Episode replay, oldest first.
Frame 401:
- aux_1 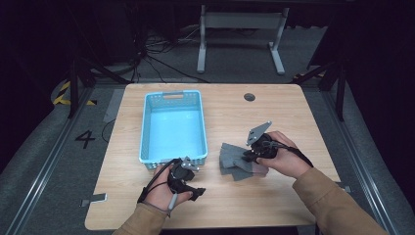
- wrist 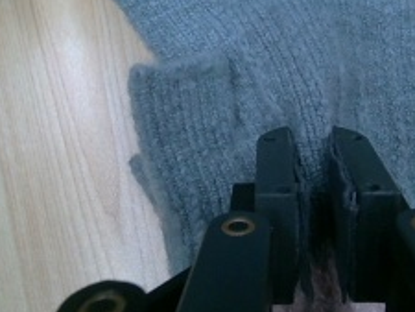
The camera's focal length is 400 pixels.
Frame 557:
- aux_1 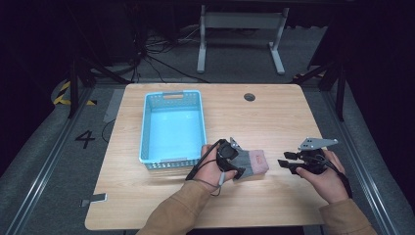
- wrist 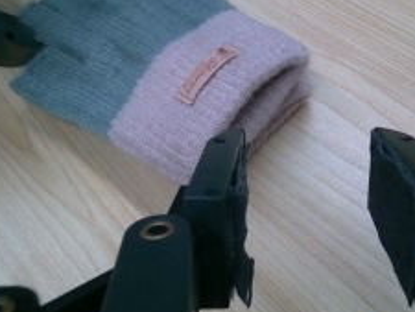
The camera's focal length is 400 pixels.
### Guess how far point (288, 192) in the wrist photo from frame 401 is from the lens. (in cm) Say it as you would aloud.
eight centimetres

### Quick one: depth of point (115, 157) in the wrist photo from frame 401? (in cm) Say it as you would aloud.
seventeen centimetres

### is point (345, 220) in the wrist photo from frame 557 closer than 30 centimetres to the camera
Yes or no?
yes

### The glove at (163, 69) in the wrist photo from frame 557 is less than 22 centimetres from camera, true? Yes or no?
yes

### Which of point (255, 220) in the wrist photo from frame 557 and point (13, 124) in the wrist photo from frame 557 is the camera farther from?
point (13, 124) in the wrist photo from frame 557

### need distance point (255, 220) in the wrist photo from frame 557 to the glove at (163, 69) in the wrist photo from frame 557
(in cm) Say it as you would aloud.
eight centimetres

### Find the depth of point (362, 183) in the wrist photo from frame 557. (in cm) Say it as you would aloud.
seventeen centimetres

